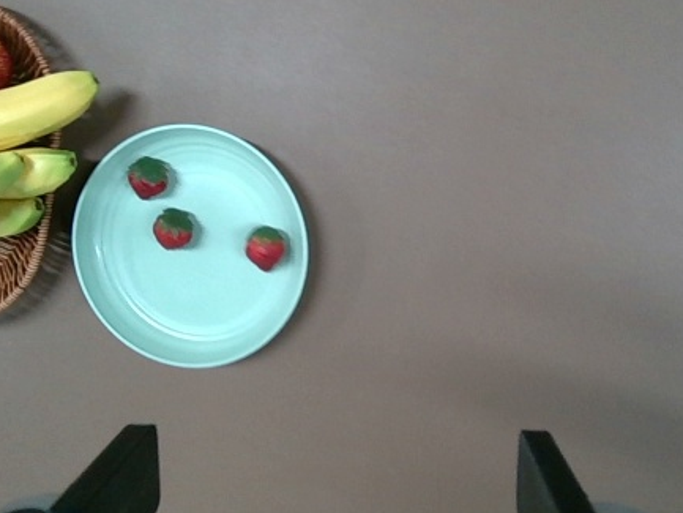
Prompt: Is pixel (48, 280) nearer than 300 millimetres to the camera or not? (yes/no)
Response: no

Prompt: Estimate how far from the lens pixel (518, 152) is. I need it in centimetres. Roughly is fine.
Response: 47 centimetres, roughly.

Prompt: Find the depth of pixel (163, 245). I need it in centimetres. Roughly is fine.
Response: 51 centimetres.

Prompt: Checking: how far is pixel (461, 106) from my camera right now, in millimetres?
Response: 474 millimetres, roughly.

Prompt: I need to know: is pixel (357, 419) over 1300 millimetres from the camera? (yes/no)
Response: no

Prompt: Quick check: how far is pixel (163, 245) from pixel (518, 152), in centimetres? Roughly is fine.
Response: Approximately 29 centimetres.

